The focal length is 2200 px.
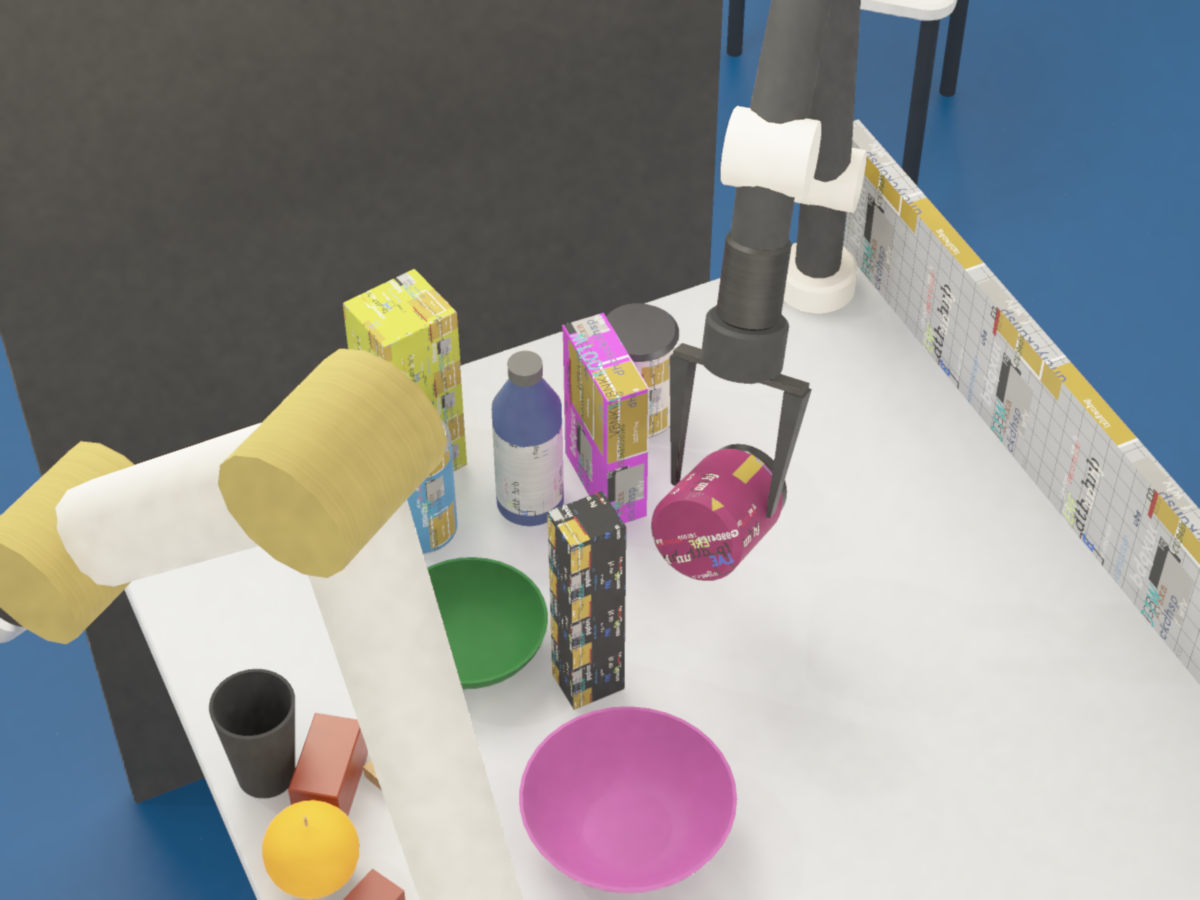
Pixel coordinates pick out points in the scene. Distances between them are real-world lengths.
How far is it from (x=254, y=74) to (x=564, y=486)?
51.2cm

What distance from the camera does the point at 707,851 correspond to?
1.705 meters

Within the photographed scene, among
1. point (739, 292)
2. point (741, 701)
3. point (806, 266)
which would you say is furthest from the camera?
point (806, 266)

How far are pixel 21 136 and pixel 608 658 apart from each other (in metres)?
0.759

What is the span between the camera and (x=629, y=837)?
5.721ft

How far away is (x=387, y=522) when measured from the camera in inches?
44.39

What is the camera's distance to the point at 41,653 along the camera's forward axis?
2997 mm

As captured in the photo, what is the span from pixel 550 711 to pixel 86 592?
652 mm

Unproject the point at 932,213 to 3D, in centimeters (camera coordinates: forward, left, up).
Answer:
(203.9, -30.8, 21.9)

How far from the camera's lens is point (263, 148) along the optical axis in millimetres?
2191

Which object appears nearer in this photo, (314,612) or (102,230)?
(314,612)

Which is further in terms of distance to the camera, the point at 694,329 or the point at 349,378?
the point at 694,329

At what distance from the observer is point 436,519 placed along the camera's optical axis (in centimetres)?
191.2

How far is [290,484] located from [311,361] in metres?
1.367

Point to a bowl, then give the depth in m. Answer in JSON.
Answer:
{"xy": [488, 618], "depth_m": 1.891}

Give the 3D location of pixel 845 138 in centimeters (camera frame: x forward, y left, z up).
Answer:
(198.7, -22.1, 28.1)

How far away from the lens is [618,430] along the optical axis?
1.873 m

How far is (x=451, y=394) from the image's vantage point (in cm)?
193.7

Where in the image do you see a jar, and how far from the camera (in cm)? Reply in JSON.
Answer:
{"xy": [716, 513], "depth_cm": 174.8}
